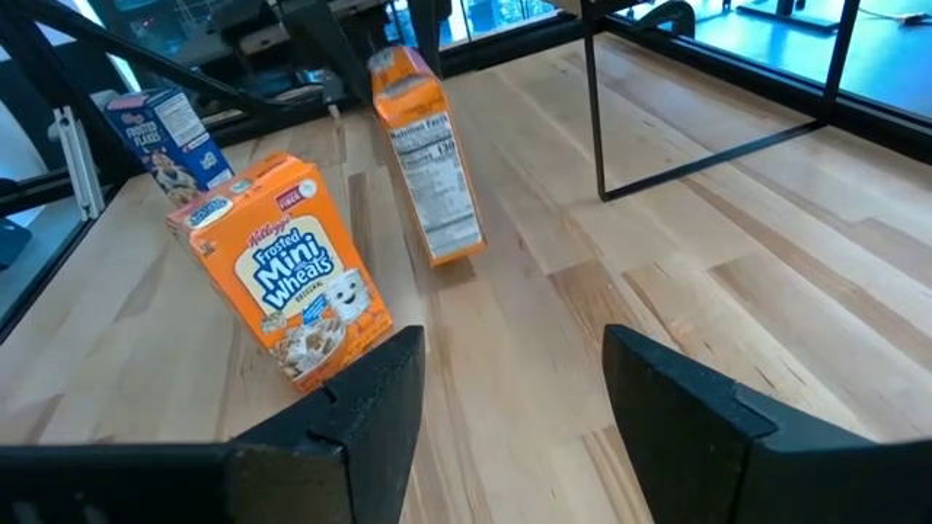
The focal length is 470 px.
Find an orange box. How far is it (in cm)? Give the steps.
Location: (267, 237)
Edges: (235, 307), (344, 229)
Span in the image = sqrt((344 - 235)**2 + (307 - 229)**2) = 134 px
Real span ~ 7.0 cm
Depth = focal length * real span / span in the image = 470 * 7.0 / 134 = 24.6 cm
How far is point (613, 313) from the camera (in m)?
0.288
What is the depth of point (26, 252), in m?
0.541
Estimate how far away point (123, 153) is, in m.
0.650
